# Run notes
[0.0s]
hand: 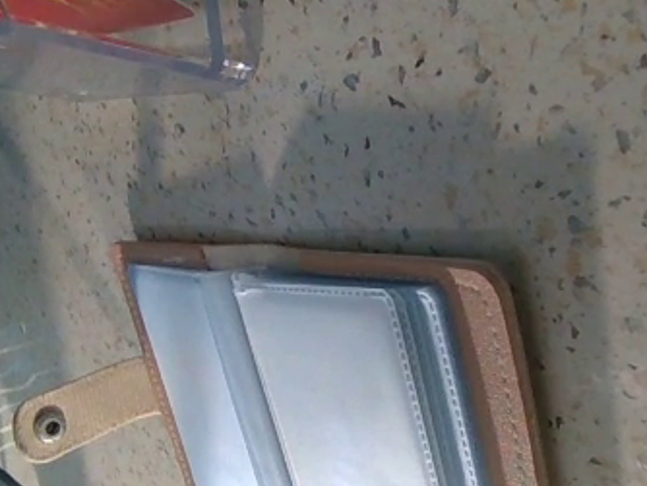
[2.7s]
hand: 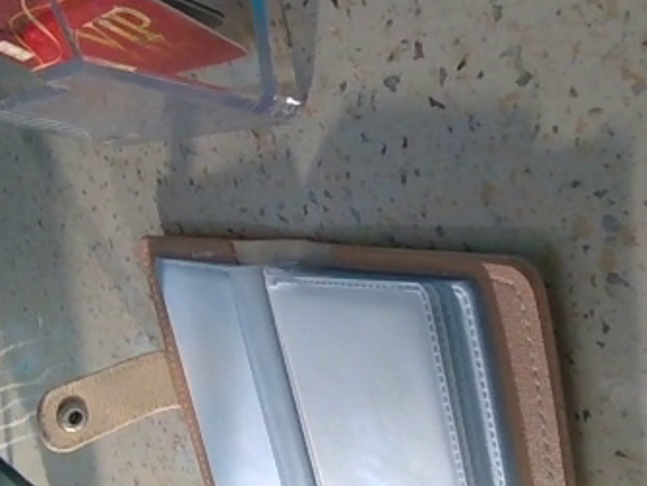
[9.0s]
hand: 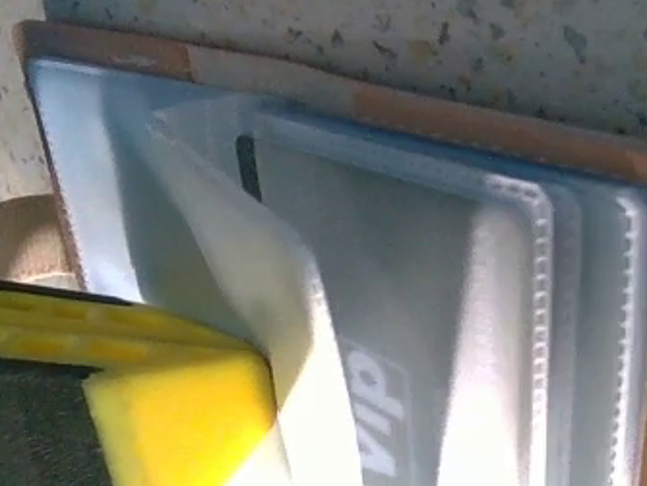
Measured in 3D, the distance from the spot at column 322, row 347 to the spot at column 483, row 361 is 0.04 meters.
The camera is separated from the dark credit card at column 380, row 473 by 0.13 meters.
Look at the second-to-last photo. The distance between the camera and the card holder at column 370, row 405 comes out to 0.17 meters.
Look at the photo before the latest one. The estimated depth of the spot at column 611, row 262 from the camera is 0.12 meters.
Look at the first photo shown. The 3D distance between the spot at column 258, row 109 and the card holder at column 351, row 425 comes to 0.07 meters.
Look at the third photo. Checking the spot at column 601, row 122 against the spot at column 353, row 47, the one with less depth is the spot at column 601, row 122.
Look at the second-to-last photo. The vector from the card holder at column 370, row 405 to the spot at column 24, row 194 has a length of 0.24 meters.
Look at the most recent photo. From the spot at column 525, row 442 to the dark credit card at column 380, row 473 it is 0.04 meters.
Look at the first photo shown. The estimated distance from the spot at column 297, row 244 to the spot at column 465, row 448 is 0.06 meters.
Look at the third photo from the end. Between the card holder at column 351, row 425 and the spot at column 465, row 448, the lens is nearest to the spot at column 465, row 448.
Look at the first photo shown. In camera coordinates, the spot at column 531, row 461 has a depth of 0.13 meters.
